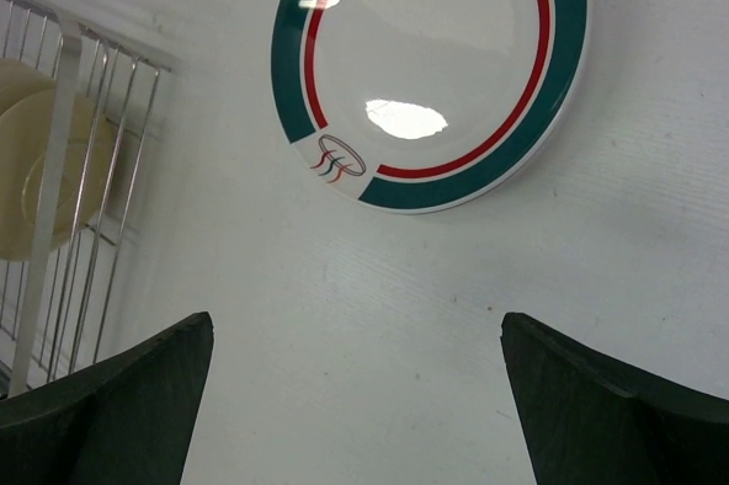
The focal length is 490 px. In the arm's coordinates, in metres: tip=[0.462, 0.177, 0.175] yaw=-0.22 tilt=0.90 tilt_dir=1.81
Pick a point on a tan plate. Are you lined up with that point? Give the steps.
Tan plate: at (5, 166)
Going straight down, the gripper lands at: (494, 268)
Error right in the image ≈ -0.316 m
Error up in the image ≈ 0.073 m
Image right, in the arm's axes = (cos(yaw), sin(yaw)) = (cos(-0.22), sin(-0.22)) = (0.976, -0.218)
Image up, in the arm's axes = (-sin(yaw), cos(yaw)) = (0.218, 0.976)
Move = error right · image right + error up · image up = -0.316 · (0.976, -0.218) + 0.073 · (0.218, 0.976) = (-0.293, 0.140) m
Target = tip + move = (0.462, 0.177) + (-0.293, 0.140) = (0.169, 0.317) m
Distance to move = √((-0.293)² + 0.140²) = 0.325 m
Lined up (within 0.02 m)? 0.325 ≥ 0.02, so no
